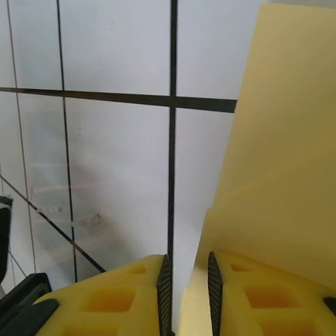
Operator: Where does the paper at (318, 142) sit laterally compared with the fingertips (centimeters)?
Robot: 3 centimeters right
